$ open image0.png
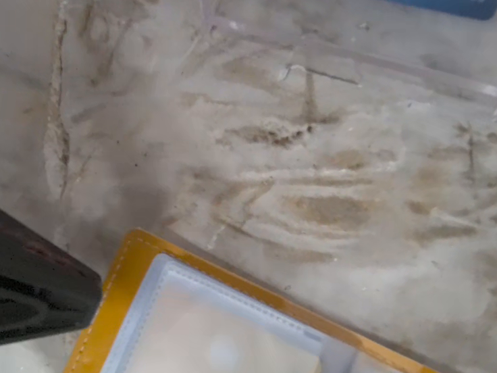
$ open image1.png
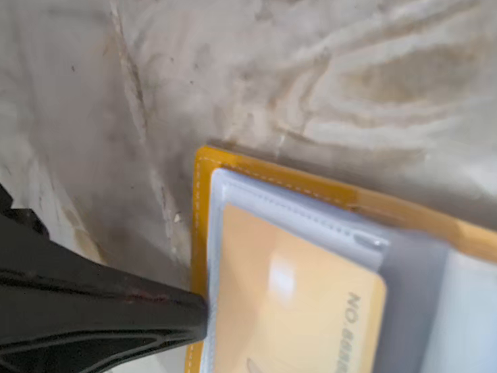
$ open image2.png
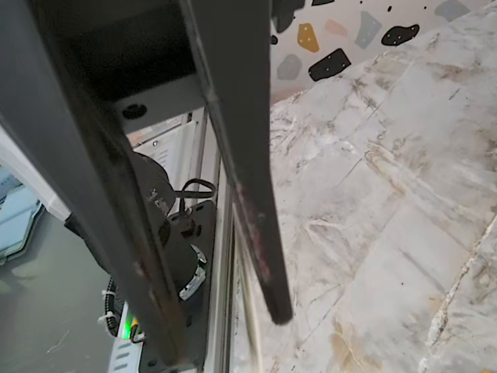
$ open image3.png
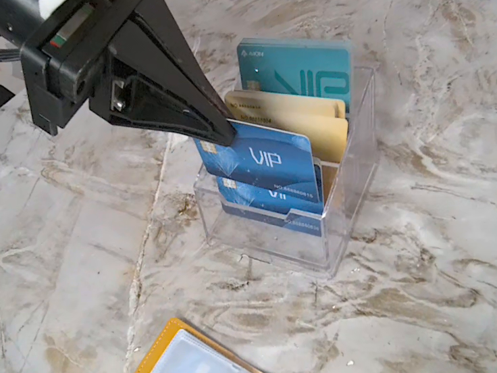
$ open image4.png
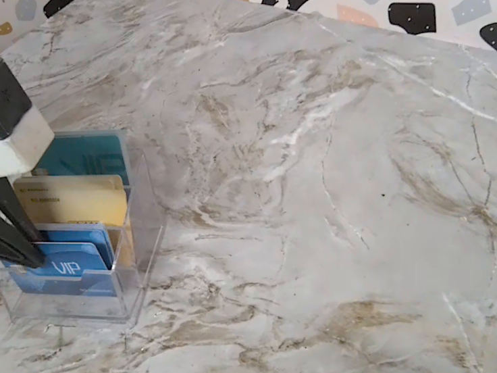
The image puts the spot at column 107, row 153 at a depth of 36 cm.
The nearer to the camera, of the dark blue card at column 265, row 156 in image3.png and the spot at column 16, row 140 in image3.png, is the dark blue card at column 265, row 156 in image3.png.
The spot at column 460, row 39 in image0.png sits 15 cm from the camera.
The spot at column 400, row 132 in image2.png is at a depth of 47 cm.
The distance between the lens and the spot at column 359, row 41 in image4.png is 53 cm.
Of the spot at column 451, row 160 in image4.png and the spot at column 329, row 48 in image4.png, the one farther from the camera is the spot at column 329, row 48 in image4.png.
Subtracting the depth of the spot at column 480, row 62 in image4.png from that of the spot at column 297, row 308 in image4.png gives -15 cm.
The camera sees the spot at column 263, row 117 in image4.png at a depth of 47 cm.
